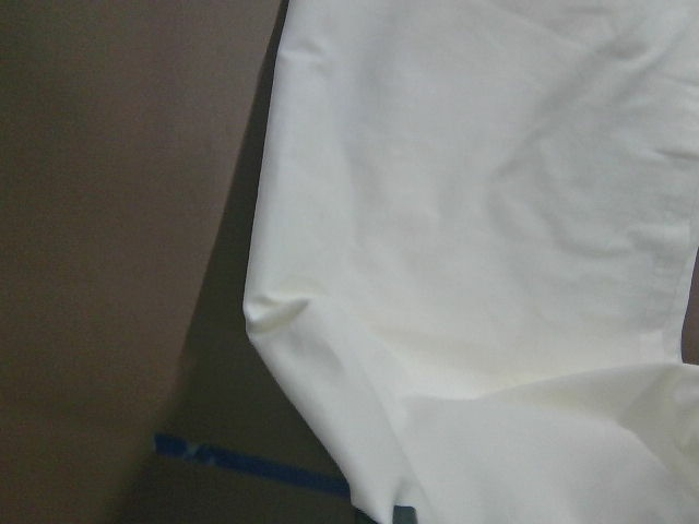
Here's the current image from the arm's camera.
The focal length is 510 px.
Input: How much farther than the surface at x=56, y=87 is the surface at x=573, y=72 from the camera?
Output: It's 6.3 cm deeper.
Input: What depth would a depth sensor at the camera report for the surface at x=24, y=397?
Output: I'd say 25.7 cm.
Input: Camera-to-surface at x=364, y=36 range?
Output: It's roughly 28.8 cm from the lens.
Input: Camera distance of the surface at x=509, y=268?
Output: Depth: 31.4 cm.
Input: the depth at the surface at x=422, y=374?
Output: I'd estimate 29.2 cm.
Input: Could you estimate how far the surface at x=600, y=59 is from the camera?
Output: The surface at x=600, y=59 sits about 32.3 cm away.
